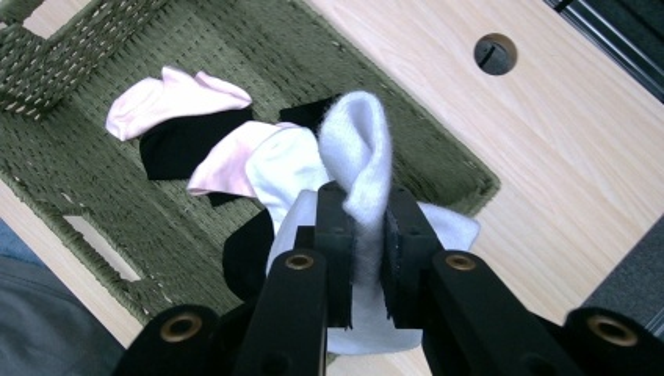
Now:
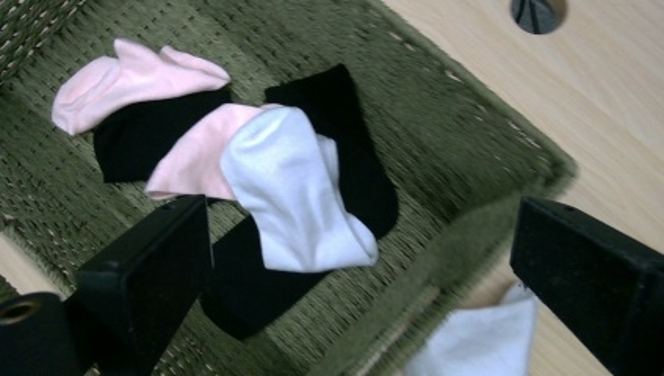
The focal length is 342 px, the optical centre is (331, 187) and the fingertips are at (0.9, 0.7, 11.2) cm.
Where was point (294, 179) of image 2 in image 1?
[303, 183]
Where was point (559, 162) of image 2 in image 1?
[490, 178]
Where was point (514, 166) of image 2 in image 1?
[463, 179]
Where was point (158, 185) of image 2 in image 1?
[197, 184]
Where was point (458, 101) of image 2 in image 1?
[424, 132]
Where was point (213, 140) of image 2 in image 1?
[239, 150]
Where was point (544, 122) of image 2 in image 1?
[496, 144]
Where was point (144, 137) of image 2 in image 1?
[182, 144]
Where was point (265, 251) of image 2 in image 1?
[276, 237]
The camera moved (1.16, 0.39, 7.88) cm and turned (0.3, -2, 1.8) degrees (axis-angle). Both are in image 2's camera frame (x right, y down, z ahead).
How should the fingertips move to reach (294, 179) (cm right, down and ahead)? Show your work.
In image 1: (303, 183)
Lens distortion: small
Without the rotation = (303, 183) rotated by (-0.3, 2, -1.8) degrees = (315, 185)
Shift in x = 315 - 294 = 21 px
Pixels from centre = 315 - 331 = -16 px
Depth = (focal length * move right - pixels from centre * move ahead) / shift = (342 * 1.16 - (-16) * 7.88) / 21 = (396.72 - (-126.08)) / 21 = 522.8 / 21 = 24.9 cm
Right of the camera = (x - centre x) * depth / focal length = (294 - 331) * 24.9 / 342 = -2.7 cm
Down from the camera = (y - centre y) * depth / focal length = (179 - 187) * 24.9 / 342 = -0.6 cm
From the fingertips = (right, down, depth) - fingertips = (-2.7, -0.6, 24.9) - (0.9, 0.7, 11.2) = (-3.6, -1.3, 13.7) cm
Between the fingers? no
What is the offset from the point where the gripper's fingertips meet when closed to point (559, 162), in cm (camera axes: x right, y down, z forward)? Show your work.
In image 1: (490, 178)
Lens distortion: small
Without the rotation = (490, 178) rotated by (-0.3, 2, -1.8) degrees = (504, 174)
Shift in x = 504 - 559 = -55 px
Pixels from centre = 504 - 331 = 173 px
Depth = (focal length * move right - pixels from centre * move ahead) / shift = (342 * 1.16 - 173 * 7.88) / (-55) = (396.72 - 1363.24) / (-55) = -966.52 / (-55) = 17.6 cm
Right of the camera = (x - centre x) * depth / focal length = (559 - 331) * 17.6 / 342 = 11.7 cm
Down from the camera = (y - centre y) * depth / focal length = (162 - 187) * 17.6 / 342 = -1.3 cm
From the fingertips = (right, down, depth) - fingertips = (11.7, -1.3, 17.6) - (0.9, 0.7, 11.2) = (10.8, -2.0, 6.4) cm
Between the fingers? no
